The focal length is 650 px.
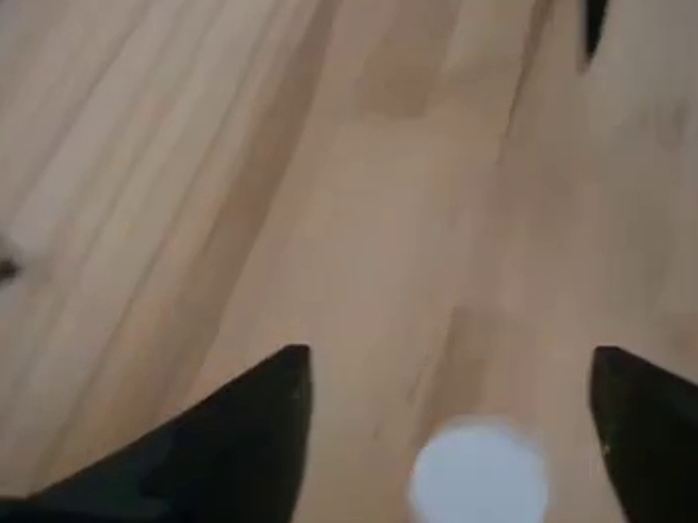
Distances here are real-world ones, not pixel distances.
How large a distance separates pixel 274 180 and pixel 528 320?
0.159m

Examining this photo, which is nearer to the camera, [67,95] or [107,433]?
[107,433]

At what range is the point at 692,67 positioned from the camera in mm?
359

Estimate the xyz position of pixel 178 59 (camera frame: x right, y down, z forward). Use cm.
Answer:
(-10.8, -12.9, 42.4)

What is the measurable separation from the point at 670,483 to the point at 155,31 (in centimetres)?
43.6

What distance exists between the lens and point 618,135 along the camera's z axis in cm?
34.5

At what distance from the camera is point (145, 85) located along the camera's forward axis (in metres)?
0.417

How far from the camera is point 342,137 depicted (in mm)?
373

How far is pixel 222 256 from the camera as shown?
348 millimetres

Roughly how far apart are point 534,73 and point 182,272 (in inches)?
9.00

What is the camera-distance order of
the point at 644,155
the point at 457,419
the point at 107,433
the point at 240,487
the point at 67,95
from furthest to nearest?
the point at 67,95, the point at 644,155, the point at 107,433, the point at 457,419, the point at 240,487

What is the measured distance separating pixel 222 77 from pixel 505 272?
0.217 metres

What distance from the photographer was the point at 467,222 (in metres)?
0.334

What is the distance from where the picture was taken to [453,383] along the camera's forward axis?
29.6 centimetres

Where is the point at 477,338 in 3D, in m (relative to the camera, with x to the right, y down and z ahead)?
(0.061, 0.037, 0.304)

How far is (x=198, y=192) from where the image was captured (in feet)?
1.216

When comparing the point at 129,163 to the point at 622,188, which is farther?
the point at 129,163
